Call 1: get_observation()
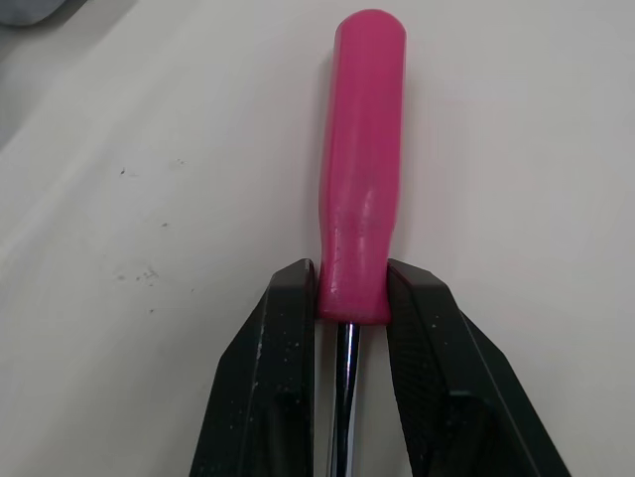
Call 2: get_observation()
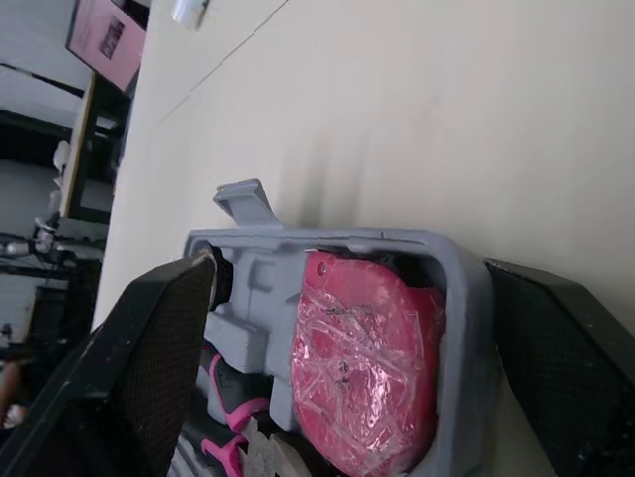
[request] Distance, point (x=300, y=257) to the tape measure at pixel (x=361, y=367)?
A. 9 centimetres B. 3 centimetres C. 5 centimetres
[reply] C
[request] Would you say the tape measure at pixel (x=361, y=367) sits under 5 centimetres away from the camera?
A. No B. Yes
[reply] A
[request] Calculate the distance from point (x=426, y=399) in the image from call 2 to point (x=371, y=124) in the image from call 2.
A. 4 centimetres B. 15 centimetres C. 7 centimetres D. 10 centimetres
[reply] D
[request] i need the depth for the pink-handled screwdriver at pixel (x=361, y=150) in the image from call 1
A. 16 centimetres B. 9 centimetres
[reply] B
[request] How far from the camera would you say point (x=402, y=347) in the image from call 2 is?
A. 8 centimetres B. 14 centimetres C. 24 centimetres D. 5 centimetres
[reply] A
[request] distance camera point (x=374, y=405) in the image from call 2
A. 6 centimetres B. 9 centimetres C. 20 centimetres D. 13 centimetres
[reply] B
